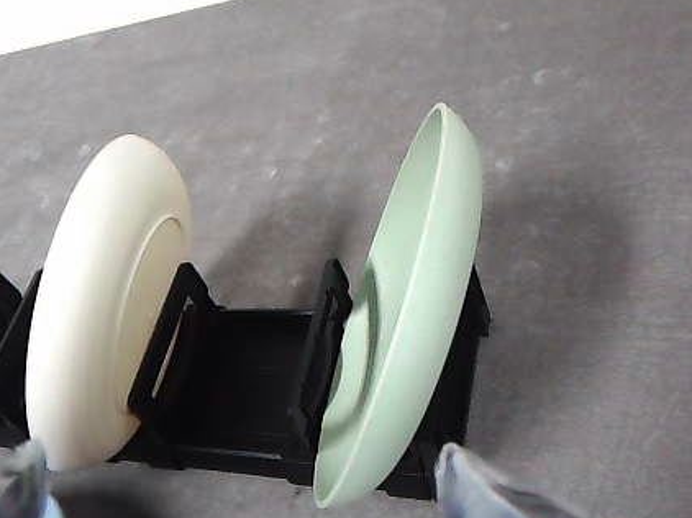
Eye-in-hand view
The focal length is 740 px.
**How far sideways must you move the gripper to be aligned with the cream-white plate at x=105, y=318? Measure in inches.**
Probably 2.7 inches left.

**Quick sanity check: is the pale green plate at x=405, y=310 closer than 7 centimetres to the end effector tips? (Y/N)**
N

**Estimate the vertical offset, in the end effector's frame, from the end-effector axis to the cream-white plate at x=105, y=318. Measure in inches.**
Move 2.2 inches down.

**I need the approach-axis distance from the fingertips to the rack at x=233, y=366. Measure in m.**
0.338 metres in the pointing direction.

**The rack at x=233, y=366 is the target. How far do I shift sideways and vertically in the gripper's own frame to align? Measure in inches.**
Move 0.3 inches left and 5.3 inches down.

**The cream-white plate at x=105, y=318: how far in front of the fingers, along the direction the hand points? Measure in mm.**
Roughly 219 millimetres.

